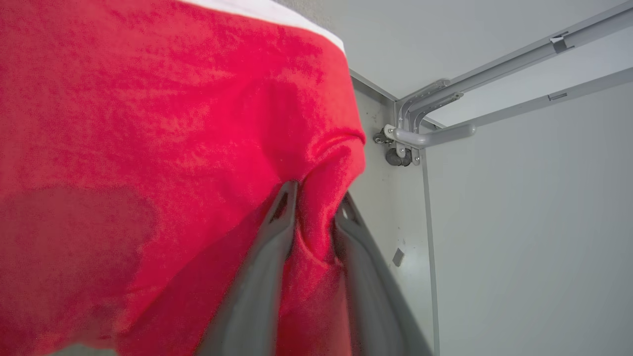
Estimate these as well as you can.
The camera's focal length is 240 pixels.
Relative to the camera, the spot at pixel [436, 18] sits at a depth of five hundred fifty-three millimetres.
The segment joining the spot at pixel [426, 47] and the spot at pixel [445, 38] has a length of forty-eight millimetres.
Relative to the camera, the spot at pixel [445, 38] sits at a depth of five hundred ninety-two millimetres.
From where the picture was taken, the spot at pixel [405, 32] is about five hundred ninety-two millimetres away.
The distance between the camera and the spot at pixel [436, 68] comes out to six hundred sixty-six millimetres.
